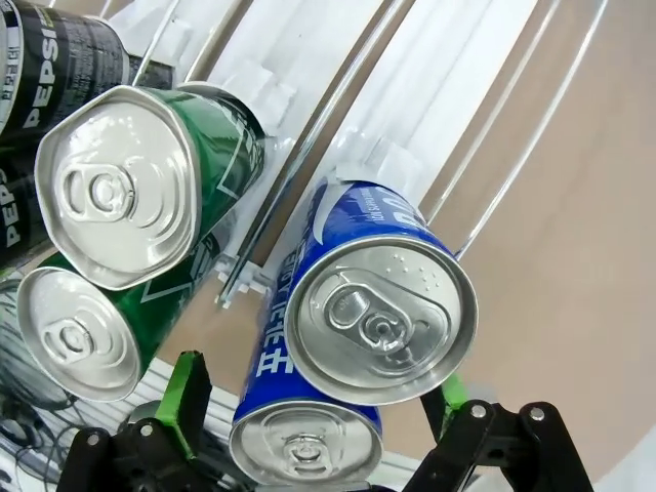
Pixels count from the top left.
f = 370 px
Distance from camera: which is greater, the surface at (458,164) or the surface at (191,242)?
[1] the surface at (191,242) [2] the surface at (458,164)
[2] the surface at (458,164)
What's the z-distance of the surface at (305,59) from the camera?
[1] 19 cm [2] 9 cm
[1] 19 cm
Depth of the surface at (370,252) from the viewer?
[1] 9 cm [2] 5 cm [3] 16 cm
[1] 9 cm
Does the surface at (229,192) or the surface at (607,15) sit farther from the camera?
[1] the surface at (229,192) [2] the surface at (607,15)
[2] the surface at (607,15)
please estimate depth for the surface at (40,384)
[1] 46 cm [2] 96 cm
[1] 46 cm
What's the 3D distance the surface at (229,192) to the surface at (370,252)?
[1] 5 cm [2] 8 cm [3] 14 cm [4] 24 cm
[1] 5 cm
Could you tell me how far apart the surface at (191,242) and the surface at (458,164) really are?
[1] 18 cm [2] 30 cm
[1] 18 cm
